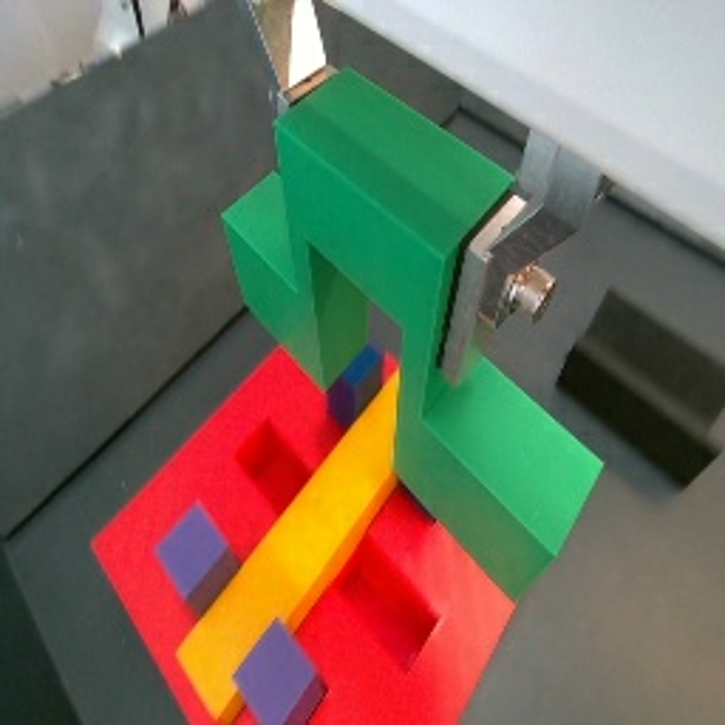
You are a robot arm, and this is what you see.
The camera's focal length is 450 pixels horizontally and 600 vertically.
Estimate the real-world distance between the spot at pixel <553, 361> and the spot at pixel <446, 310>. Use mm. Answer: 352 mm
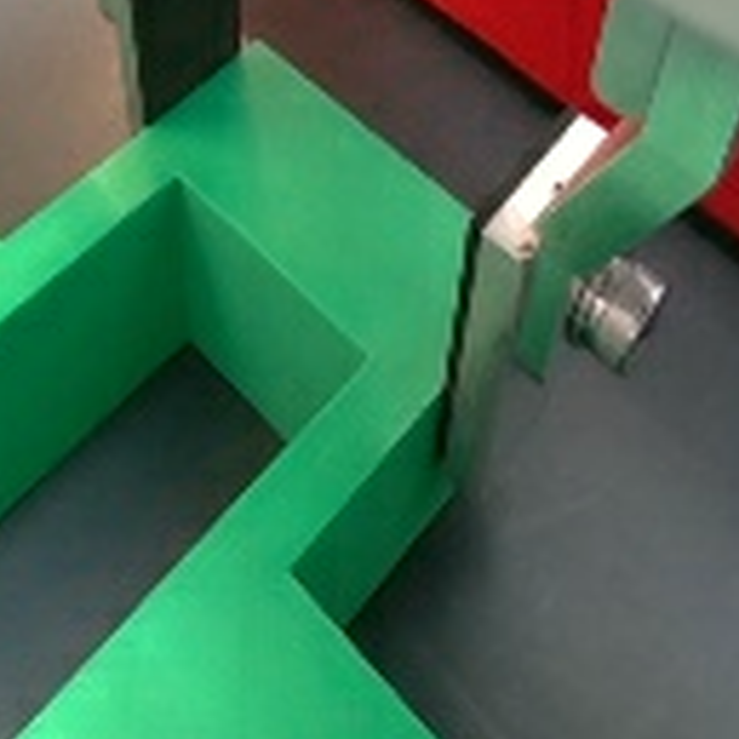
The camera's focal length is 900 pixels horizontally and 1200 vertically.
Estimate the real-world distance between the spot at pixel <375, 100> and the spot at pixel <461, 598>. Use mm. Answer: 94 mm
